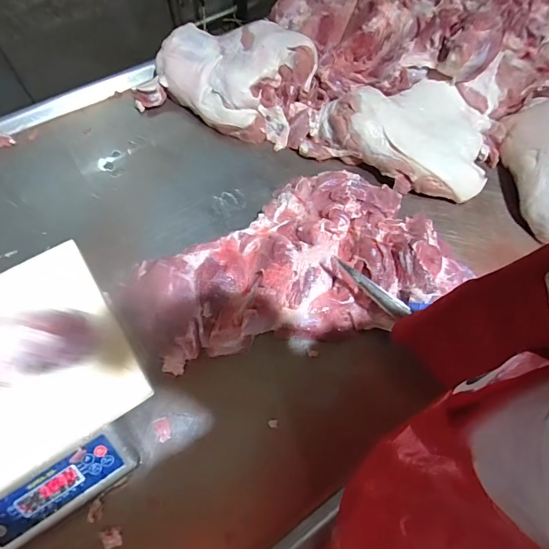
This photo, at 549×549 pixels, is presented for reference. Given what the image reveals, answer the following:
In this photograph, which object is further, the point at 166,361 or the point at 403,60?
the point at 403,60

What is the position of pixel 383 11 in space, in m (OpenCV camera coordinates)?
(0.268, -0.649, 0.948)

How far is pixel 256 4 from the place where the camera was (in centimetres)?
197.2

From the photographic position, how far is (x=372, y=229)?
0.726 metres

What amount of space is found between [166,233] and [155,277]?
0.150 m

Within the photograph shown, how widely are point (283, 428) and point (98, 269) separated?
1.569 ft

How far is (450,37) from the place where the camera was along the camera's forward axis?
0.898 m

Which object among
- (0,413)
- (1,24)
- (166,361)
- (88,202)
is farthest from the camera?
(1,24)

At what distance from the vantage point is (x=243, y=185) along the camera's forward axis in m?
0.881

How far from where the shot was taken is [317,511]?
57.7cm

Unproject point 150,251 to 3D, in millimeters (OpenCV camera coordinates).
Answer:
(-254, -47, 787)

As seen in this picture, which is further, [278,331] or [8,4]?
[8,4]

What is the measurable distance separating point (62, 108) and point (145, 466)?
0.884m

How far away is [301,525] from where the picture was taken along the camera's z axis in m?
0.568

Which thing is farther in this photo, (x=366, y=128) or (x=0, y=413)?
(x=366, y=128)

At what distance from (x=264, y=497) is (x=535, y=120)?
3.204 ft

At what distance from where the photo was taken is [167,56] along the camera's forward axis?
95.4cm

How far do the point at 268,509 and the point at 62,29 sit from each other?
199.0cm

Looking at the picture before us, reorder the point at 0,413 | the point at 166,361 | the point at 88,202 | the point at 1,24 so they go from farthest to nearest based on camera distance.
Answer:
1. the point at 1,24
2. the point at 88,202
3. the point at 166,361
4. the point at 0,413

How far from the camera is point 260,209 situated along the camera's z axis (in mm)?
838

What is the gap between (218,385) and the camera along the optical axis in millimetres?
661

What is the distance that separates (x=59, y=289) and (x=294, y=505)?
0.488 m

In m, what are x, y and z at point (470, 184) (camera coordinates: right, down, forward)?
(0.437, -0.201, 0.855)
